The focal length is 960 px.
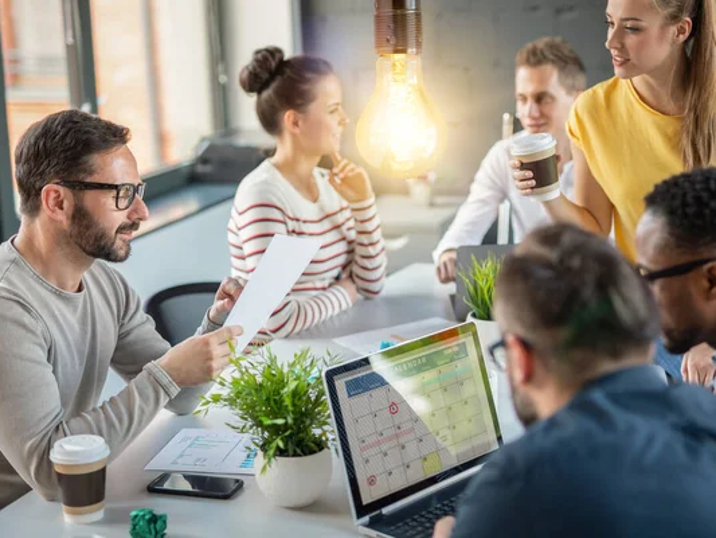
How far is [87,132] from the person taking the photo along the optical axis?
184cm

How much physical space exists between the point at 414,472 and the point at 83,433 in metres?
0.57

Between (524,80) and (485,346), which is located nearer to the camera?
(485,346)

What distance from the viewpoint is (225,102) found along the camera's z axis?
14.9 feet

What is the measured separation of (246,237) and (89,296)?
719mm

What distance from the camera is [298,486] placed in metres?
1.54

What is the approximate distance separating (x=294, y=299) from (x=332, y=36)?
7.06 feet

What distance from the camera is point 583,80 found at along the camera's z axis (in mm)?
3286

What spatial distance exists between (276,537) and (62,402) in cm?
61

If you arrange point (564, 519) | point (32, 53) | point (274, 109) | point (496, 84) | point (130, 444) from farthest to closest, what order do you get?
point (496, 84) → point (32, 53) → point (274, 109) → point (130, 444) → point (564, 519)

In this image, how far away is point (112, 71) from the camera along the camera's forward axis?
386 cm

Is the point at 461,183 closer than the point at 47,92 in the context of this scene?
No

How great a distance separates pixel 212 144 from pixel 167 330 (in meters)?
1.85

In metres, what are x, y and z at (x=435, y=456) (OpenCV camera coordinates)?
(0.13, 0.32, 1.62)

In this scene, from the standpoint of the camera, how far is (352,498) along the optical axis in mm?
1489

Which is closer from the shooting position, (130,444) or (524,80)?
(130,444)

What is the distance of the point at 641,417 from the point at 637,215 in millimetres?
1330

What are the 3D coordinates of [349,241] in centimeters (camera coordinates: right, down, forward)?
(-2, -8, 292)

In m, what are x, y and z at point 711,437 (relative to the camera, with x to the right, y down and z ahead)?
(0.37, 0.18, 1.02)

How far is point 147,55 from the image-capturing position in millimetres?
4185

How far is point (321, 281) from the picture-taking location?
2.76m

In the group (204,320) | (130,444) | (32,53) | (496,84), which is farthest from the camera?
(496,84)

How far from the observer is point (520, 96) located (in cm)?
324
